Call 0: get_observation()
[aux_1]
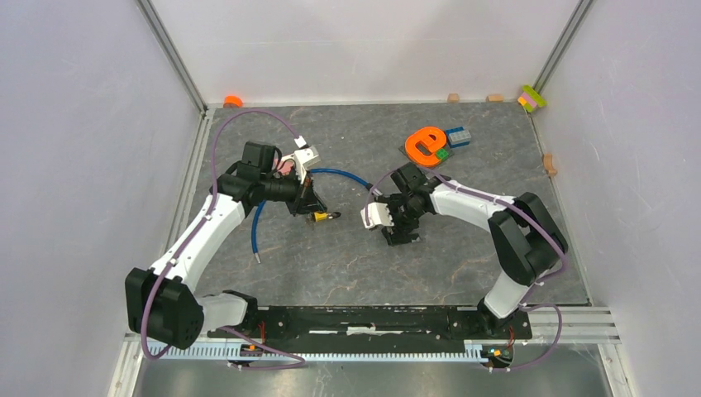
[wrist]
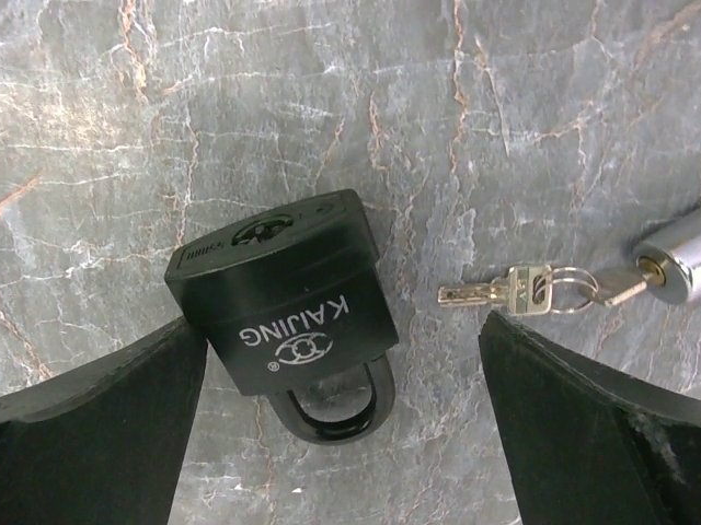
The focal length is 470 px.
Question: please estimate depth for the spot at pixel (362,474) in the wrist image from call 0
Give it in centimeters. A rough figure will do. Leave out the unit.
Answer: 19

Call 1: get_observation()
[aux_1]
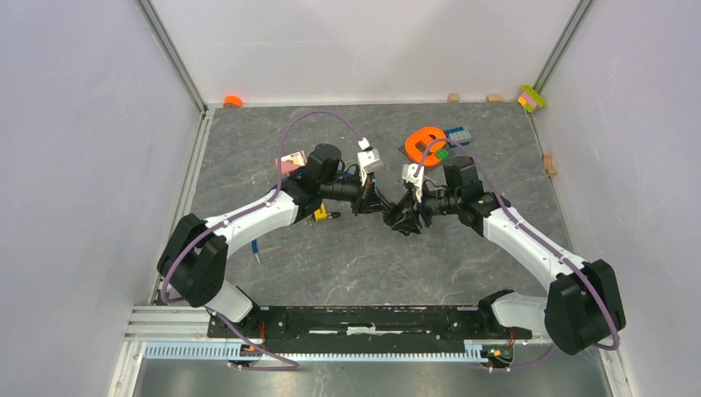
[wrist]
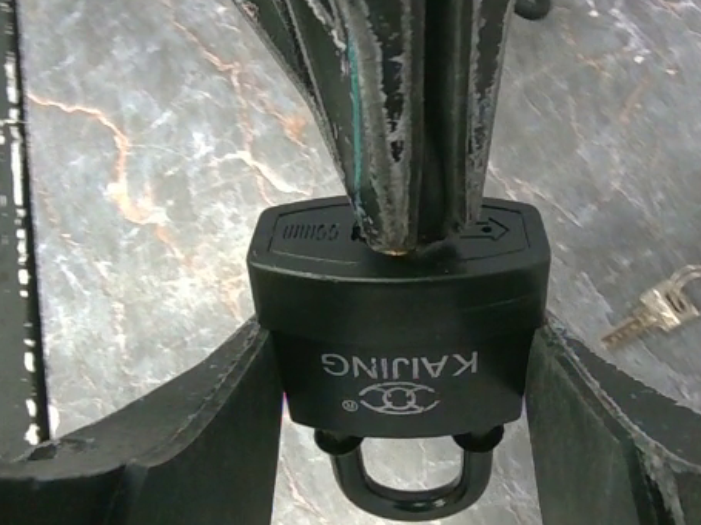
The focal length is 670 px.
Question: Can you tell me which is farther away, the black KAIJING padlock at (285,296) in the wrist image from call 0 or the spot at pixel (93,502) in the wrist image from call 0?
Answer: black KAIJING padlock at (285,296) in the wrist image from call 0

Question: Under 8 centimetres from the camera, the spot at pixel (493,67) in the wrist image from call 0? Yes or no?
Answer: No

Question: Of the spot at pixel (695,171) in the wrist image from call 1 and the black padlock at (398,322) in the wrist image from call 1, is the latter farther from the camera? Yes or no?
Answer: No

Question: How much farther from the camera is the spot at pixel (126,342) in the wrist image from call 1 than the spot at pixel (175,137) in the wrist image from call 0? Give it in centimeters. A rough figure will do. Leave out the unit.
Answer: 18

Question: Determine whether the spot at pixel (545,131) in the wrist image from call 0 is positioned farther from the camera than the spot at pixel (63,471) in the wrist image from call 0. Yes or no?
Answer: Yes

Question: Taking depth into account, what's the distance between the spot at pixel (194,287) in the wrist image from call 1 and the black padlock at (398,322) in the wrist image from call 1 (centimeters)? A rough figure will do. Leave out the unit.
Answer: 21

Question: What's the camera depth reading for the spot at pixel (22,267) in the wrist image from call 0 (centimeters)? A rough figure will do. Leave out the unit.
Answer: 14

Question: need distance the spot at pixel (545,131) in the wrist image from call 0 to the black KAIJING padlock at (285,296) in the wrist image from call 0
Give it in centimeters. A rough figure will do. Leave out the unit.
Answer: 10

